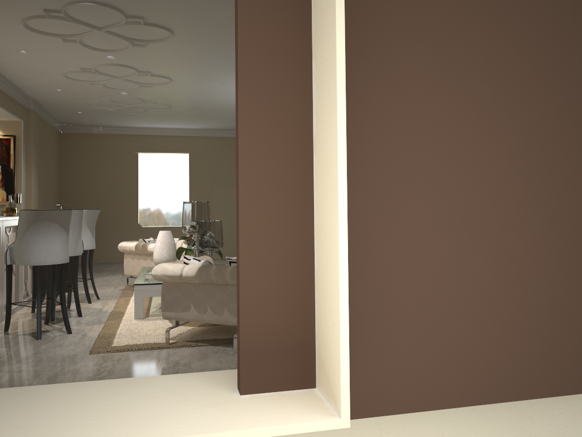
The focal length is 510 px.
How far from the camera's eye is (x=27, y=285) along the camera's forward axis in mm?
5182

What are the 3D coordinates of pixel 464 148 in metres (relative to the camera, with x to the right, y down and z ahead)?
(0.34, -0.14, 1.00)

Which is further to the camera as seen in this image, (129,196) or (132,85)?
(129,196)

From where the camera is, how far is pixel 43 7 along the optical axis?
3562mm

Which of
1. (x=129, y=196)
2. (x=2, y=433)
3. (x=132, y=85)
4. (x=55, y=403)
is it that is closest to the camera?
(x=2, y=433)

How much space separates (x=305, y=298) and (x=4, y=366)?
9.41ft

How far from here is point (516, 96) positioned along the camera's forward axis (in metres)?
1.03

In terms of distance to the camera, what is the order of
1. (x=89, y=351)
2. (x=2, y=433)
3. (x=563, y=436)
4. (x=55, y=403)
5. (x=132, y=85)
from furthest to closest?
(x=132, y=85)
(x=89, y=351)
(x=563, y=436)
(x=55, y=403)
(x=2, y=433)

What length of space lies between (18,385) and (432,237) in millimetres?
2614

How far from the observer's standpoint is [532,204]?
1.04m

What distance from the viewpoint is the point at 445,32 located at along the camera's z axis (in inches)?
38.9

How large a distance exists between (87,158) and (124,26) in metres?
5.43

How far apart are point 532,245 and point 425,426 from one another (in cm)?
45

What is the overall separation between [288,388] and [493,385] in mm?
414

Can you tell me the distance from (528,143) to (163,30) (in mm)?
3647

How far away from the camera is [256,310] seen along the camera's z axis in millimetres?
911

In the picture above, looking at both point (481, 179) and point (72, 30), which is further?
point (72, 30)

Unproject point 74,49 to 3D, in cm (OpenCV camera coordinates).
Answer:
(-195, -152, 452)

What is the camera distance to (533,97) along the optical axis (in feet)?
3.40

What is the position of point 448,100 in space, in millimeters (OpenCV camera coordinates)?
(309, -231, 991)

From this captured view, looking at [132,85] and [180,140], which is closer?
[132,85]

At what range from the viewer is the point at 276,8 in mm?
908

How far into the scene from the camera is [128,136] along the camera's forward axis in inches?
355
